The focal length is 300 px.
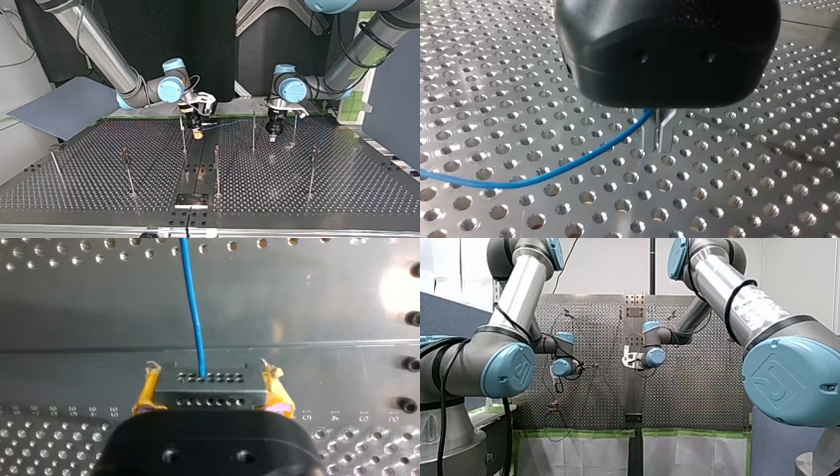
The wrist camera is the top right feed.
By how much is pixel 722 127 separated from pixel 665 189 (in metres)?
0.072

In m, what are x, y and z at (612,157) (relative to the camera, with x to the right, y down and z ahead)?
(-0.013, 0.018, 0.186)

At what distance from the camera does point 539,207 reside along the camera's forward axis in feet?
0.516

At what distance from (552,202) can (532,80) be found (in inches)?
4.54

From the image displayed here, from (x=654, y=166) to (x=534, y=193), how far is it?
0.071 m

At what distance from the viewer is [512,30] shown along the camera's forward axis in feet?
0.973

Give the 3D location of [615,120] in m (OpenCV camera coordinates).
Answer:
(-0.013, -0.006, 0.213)

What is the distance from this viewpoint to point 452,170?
0.564 ft

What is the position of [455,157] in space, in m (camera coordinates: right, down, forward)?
(-0.105, 0.017, 0.177)

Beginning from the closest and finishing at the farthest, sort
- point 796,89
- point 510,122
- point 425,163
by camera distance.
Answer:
point 425,163 → point 510,122 → point 796,89

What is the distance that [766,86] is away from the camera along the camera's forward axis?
26.3 centimetres

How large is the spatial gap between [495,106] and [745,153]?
0.572 feet

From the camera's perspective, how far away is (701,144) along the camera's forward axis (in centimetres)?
20.4

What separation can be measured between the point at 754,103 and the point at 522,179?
18.3 cm

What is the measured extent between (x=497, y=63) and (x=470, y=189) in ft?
0.417

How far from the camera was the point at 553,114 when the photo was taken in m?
0.212

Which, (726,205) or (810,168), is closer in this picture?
(726,205)

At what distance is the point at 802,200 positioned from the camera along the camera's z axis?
175mm

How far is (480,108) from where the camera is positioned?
0.691 ft

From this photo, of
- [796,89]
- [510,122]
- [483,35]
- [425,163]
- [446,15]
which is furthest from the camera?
[446,15]

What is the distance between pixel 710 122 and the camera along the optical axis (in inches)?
8.62

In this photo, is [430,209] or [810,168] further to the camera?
[810,168]

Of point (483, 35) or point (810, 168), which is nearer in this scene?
point (810, 168)
